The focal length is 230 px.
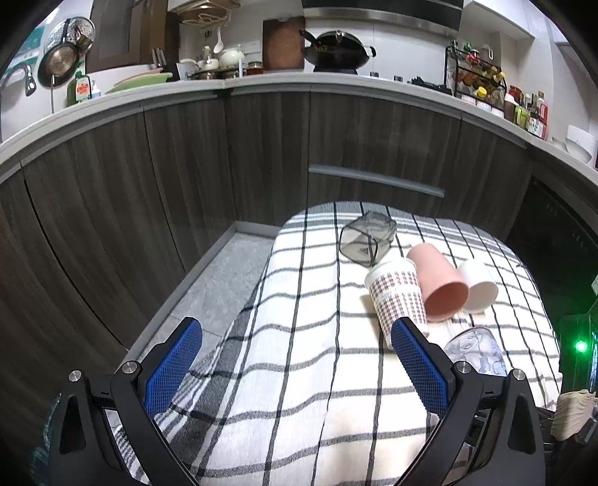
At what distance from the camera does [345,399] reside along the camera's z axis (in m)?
0.20

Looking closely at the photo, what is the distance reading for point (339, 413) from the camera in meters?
0.18

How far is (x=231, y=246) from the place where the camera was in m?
1.19

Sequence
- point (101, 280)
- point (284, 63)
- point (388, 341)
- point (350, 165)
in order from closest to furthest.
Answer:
1. point (388, 341)
2. point (101, 280)
3. point (350, 165)
4. point (284, 63)

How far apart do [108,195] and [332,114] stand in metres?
0.80

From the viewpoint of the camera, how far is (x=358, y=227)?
0.35m

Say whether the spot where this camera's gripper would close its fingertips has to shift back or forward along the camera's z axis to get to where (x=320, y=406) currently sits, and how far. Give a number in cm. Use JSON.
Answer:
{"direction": "forward", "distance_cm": 5.2}

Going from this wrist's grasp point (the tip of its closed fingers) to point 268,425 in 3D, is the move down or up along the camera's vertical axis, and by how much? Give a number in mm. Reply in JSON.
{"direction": "down", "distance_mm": 122}

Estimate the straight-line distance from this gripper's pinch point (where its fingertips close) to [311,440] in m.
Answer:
0.13

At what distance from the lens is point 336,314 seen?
28.1 centimetres

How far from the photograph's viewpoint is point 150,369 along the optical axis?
6.3 cm

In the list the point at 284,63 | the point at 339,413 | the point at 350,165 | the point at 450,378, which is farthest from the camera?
the point at 284,63

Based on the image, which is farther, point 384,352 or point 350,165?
point 350,165

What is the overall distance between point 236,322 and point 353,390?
16.0cm

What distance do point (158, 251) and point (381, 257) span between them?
0.70 metres

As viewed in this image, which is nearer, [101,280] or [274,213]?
[101,280]

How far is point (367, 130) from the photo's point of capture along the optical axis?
755 mm

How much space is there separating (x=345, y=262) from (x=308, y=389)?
21.1 cm

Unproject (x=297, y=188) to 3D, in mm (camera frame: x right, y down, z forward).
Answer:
(4, -289, 997)

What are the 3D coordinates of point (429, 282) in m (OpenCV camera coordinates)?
(0.166, 0.035, 0.251)

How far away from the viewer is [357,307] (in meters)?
0.29

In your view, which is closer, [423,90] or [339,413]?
[339,413]

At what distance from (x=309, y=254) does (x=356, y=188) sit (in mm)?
645

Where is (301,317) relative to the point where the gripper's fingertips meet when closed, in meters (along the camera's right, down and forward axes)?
(0.007, 0.046, 0.149)

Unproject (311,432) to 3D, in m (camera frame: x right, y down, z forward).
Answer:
(0.014, 0.161, 0.161)

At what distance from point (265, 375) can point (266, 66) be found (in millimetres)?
1572

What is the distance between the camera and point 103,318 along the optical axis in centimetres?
47.4
